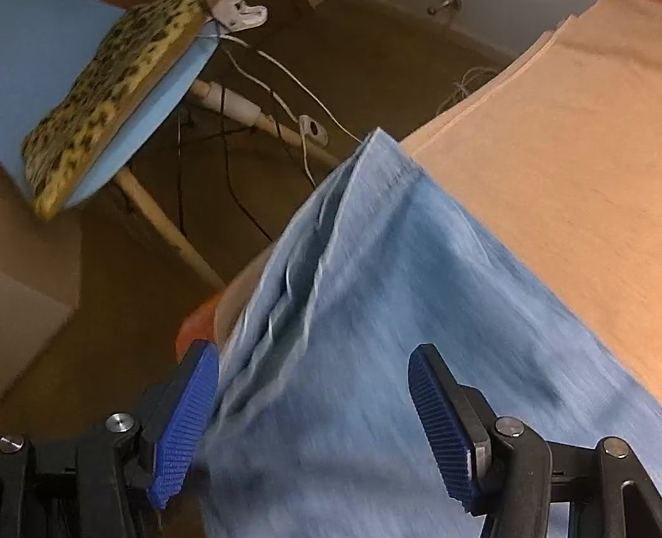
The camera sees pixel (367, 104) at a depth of 830 mm.
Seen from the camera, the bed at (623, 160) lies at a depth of 177 mm.
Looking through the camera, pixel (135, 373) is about 846 mm away.
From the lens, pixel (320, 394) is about 198 mm away.
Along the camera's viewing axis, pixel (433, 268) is 197 mm out.
